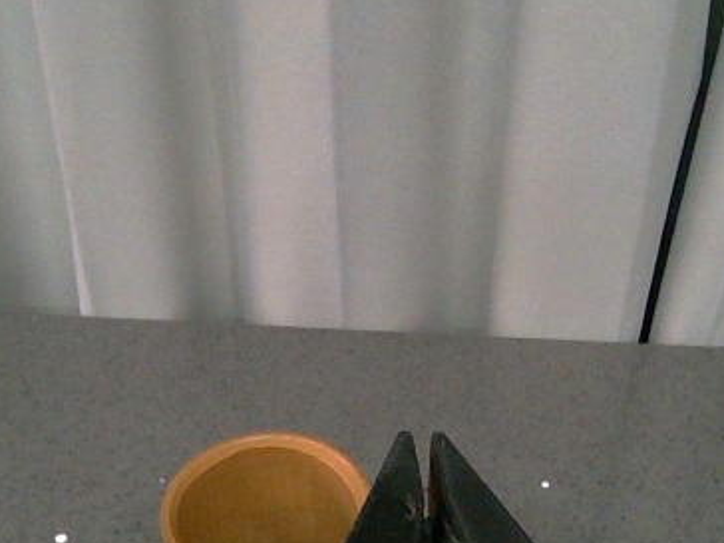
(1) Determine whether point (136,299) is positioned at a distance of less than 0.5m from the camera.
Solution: no
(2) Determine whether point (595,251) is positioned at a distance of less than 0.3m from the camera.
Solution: no
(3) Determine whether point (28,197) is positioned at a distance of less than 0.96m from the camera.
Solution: yes
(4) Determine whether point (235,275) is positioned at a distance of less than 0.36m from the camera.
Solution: no
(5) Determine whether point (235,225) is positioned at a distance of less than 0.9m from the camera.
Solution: yes
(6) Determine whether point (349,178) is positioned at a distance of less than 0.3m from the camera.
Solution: no
